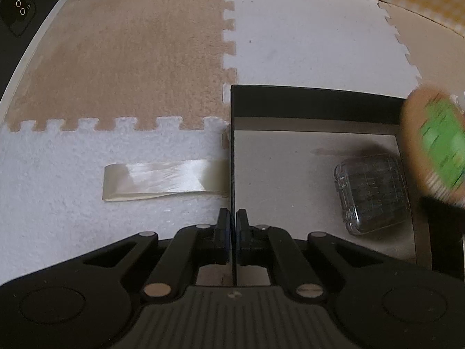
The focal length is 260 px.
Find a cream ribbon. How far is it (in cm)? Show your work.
Pixel: (137, 180)
Edge pixels: (164, 162), (166, 195)
Size in the image = √((166 - 164)² + (195 - 162)²) = 33 px
Real size ≈ 3.0 cm
Distance = focal length × real size / size in the image = 260 × 3.0 / 33 = 23.6 cm
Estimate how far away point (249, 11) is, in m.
0.329
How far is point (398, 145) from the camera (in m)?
0.252
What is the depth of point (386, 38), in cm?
33.4
